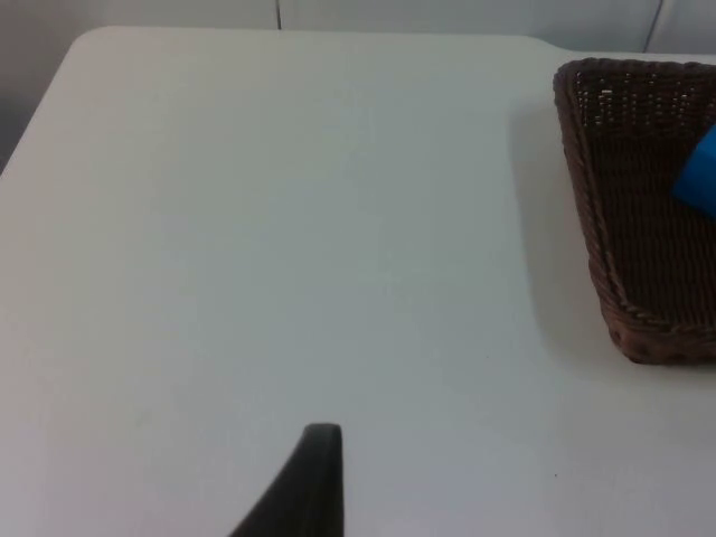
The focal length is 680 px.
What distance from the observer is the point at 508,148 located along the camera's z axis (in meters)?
0.619

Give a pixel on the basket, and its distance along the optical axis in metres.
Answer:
[627, 224], 0.543 metres

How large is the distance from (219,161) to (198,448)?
0.271 m

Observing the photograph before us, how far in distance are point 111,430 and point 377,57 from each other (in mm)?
459

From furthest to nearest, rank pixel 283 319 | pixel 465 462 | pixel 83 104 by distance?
1. pixel 83 104
2. pixel 283 319
3. pixel 465 462

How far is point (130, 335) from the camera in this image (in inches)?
18.85

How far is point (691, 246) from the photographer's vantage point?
529mm

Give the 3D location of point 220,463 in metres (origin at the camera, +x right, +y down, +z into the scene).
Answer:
(-0.086, 0.111, 0.419)

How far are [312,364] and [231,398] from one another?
0.192 feet

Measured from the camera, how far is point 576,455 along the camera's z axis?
0.427 meters

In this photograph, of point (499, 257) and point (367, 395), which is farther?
point (499, 257)

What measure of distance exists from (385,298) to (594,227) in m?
0.153

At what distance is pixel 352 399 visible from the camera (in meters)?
0.449

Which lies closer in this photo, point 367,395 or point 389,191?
point 367,395

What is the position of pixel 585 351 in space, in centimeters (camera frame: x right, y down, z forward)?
(15.4, 4.9, 47.7)

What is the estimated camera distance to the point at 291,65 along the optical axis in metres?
0.697

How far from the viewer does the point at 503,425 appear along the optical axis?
0.439 m

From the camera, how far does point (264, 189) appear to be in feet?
1.896
